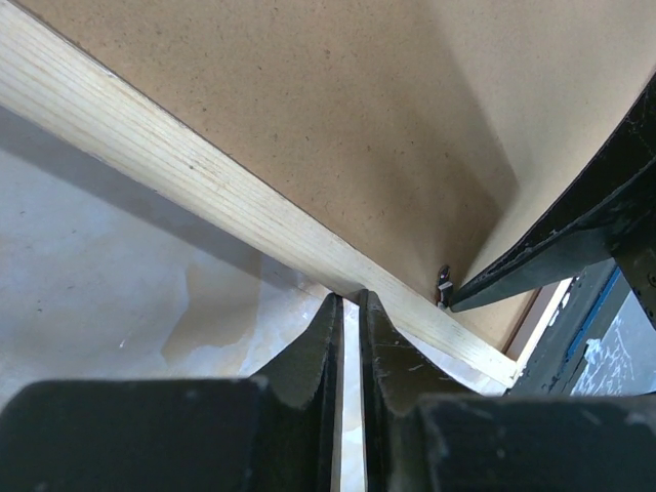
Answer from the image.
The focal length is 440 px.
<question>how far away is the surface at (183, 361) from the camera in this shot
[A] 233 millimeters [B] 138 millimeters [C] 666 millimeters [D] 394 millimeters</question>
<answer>B</answer>
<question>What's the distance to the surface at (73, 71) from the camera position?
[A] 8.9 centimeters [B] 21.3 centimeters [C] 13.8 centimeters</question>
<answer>A</answer>
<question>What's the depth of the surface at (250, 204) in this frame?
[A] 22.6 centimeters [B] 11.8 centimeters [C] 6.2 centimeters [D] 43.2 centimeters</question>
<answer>B</answer>
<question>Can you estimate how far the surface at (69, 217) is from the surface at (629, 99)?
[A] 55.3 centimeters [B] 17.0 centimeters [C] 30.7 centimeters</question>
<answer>C</answer>
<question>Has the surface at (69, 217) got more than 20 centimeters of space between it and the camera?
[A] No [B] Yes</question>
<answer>A</answer>
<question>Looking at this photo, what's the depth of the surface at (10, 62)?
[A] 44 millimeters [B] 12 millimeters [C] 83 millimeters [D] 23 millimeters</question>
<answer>C</answer>
